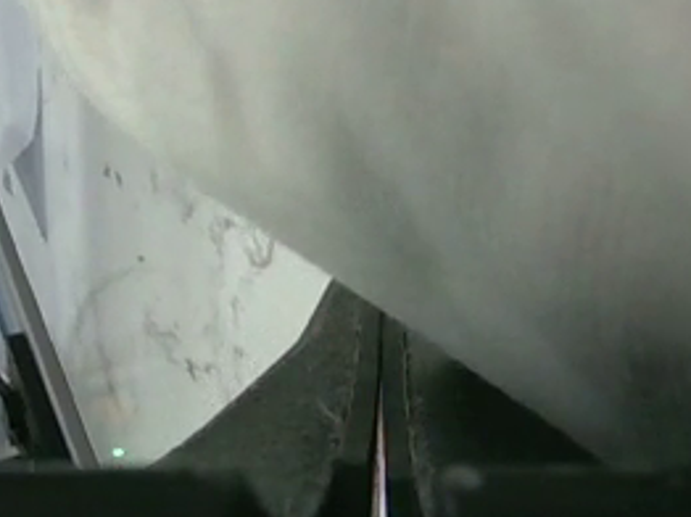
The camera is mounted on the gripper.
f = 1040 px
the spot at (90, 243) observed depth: 39 centimeters.
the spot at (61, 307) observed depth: 48 centimeters.
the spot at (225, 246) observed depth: 25 centimeters.
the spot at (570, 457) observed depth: 8 centimeters.
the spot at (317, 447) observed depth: 8 centimeters.
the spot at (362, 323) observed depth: 12 centimeters.
